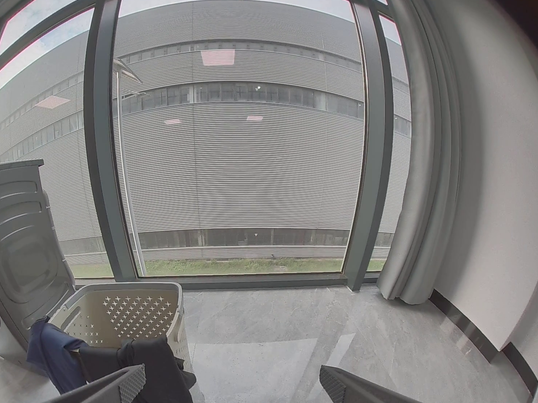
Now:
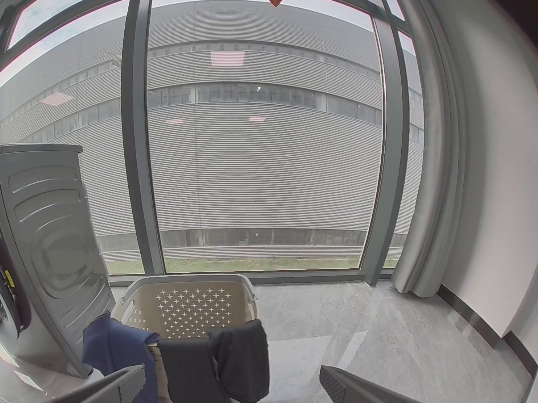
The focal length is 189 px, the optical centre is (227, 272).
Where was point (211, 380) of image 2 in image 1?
hidden
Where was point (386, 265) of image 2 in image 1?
[371, 268]
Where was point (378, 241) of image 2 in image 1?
[361, 243]
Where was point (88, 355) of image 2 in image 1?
[30, 355]
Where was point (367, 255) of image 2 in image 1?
[349, 258]
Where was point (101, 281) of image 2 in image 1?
[66, 285]
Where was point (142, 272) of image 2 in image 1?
[112, 276]
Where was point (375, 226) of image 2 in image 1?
[357, 226]
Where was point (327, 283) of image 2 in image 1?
[304, 288]
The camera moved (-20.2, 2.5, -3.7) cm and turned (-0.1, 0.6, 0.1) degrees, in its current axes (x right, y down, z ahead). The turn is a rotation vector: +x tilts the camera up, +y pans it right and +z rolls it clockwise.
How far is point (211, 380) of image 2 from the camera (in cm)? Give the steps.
In image 1: hidden, so can't triangulate
Estimated depth ≈ 39.9 cm
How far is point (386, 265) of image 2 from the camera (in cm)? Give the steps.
In image 1: (371, 268)
Lens distortion: too large to triangulate
Estimated depth ≈ 116.7 cm
